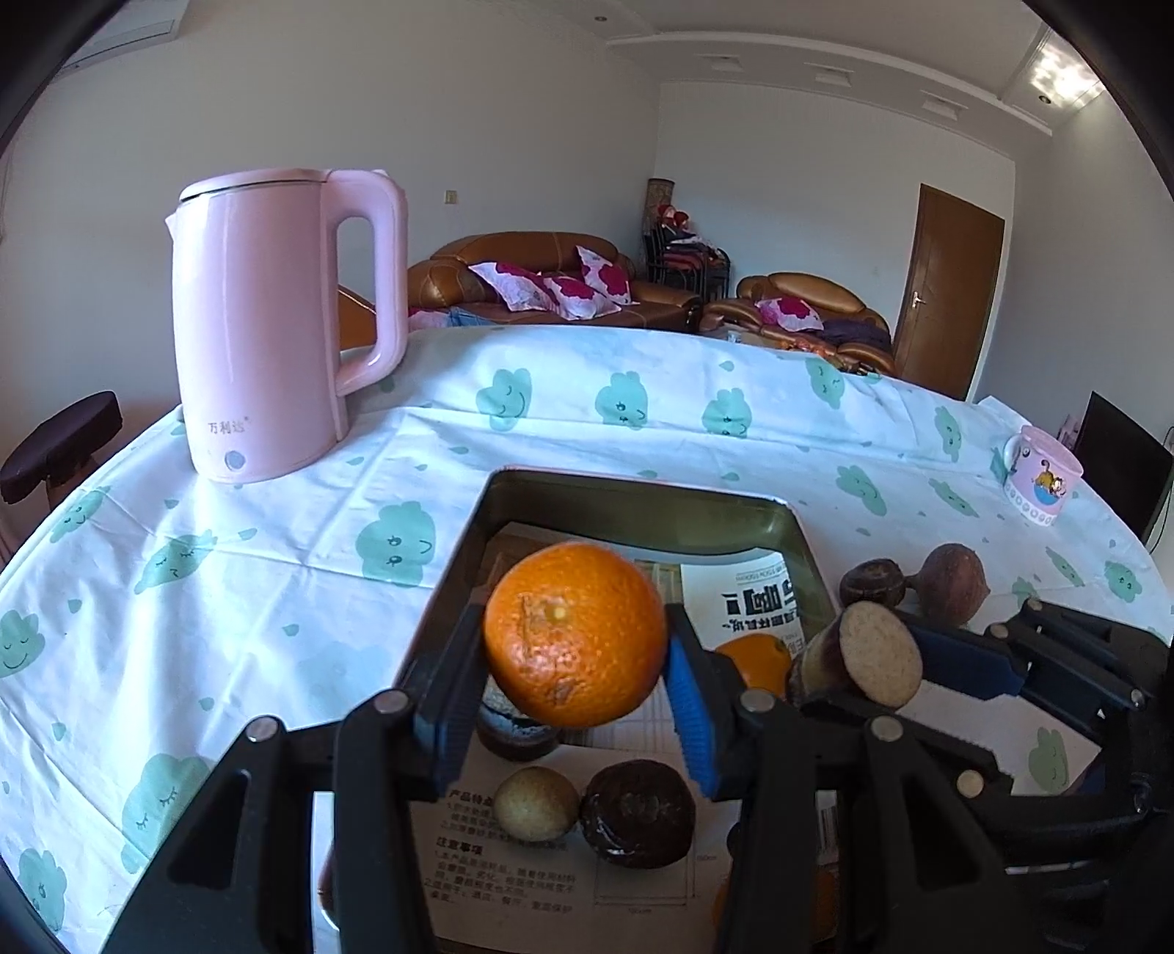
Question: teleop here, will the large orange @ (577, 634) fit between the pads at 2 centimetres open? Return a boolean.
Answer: false

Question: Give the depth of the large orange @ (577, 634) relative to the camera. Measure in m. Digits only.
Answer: 0.09

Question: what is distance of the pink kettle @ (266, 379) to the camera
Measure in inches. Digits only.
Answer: 10

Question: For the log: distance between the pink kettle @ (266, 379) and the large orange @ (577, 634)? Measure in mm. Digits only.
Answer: 278

